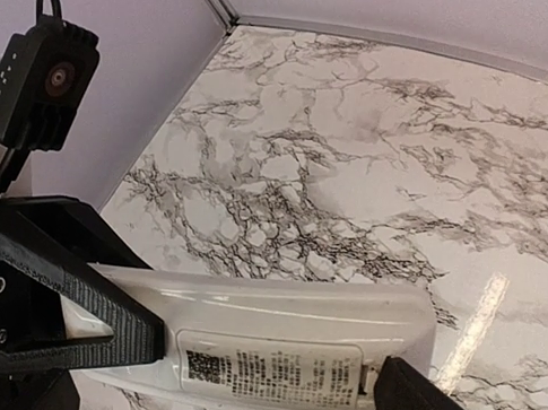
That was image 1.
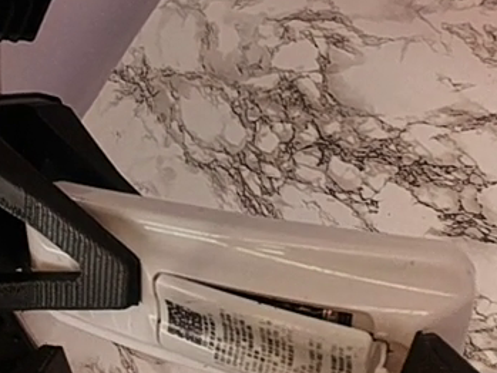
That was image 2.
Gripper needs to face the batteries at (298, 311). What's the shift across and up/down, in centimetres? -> Right 1.4 cm, up 0.1 cm.
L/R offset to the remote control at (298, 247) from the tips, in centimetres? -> Right 1.4 cm.
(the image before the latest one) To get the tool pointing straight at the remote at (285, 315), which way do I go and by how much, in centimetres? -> Right 1.6 cm, up 0.9 cm.
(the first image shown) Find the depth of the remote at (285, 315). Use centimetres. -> 10.6 cm.
